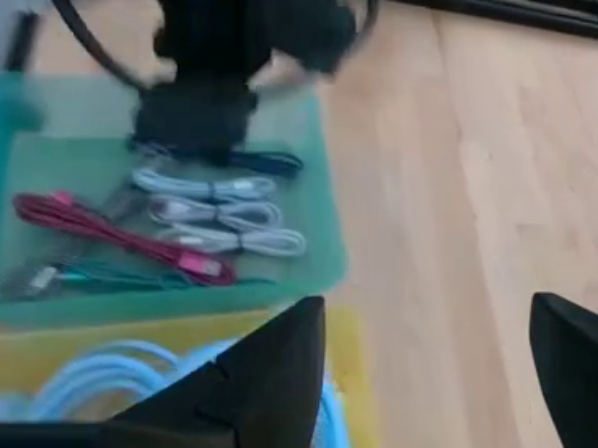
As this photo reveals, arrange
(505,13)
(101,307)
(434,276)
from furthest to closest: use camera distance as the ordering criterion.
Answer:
1. (505,13)
2. (434,276)
3. (101,307)

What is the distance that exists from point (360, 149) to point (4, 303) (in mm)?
333

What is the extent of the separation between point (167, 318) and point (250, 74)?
0.205 meters

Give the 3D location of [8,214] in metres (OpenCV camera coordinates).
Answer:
(-0.222, -0.008, 0.443)

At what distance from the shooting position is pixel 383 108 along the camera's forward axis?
1.889 feet

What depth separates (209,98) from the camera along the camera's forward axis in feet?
0.973

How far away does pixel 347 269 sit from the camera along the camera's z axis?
0.475 metres

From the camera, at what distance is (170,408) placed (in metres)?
0.063

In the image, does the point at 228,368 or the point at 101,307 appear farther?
the point at 101,307

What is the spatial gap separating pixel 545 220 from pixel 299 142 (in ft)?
0.911

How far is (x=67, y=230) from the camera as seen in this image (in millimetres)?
432

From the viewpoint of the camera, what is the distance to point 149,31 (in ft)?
1.847

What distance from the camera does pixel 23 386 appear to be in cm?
38.7

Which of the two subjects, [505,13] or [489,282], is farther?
[505,13]

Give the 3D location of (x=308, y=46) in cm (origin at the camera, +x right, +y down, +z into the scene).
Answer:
(0.7, -10.6, 31.6)

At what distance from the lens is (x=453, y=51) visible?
64.4 cm

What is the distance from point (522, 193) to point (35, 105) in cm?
47.2

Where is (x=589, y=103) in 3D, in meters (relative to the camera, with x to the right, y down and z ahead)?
(0.385, -0.161, 0.651)

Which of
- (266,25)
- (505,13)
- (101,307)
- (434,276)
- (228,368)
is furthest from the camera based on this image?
(505,13)

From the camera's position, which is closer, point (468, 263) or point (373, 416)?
point (373, 416)

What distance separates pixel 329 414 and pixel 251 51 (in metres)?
0.232

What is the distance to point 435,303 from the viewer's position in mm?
474

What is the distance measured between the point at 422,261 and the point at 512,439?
0.174 meters
